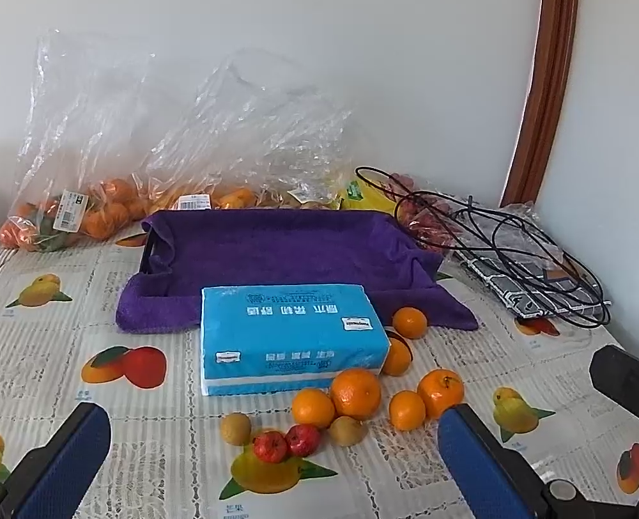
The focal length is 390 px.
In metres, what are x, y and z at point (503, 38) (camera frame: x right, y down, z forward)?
(0.374, -0.441, 0.628)

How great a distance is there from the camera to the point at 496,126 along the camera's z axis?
0.73 m

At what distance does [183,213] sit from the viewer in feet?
1.70

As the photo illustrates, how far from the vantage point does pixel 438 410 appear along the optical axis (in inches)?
12.04

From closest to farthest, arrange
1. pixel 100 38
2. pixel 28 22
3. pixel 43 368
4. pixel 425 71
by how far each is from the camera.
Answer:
pixel 43 368 → pixel 100 38 → pixel 28 22 → pixel 425 71

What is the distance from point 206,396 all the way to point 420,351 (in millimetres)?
220

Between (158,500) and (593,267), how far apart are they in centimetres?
76.5

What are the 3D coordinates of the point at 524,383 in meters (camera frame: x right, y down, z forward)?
(0.226, 0.127, 0.372)

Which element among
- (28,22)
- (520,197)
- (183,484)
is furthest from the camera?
(520,197)

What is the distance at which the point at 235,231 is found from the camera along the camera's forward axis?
54.3 centimetres

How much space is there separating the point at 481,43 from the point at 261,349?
691mm

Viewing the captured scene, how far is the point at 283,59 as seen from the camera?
1.747 ft

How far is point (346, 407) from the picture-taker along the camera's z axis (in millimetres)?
294

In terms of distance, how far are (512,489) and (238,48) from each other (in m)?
0.63

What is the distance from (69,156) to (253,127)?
255 mm

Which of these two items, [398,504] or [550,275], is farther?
[550,275]

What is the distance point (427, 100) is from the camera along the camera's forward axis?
0.67 meters

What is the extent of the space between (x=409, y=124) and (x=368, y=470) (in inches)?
23.45

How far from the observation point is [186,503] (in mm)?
219

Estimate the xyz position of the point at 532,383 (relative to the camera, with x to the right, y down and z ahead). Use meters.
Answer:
(0.238, 0.129, 0.372)

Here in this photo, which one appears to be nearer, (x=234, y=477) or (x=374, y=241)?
(x=234, y=477)

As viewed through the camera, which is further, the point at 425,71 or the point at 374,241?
the point at 425,71

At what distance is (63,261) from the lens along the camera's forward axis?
0.44 m
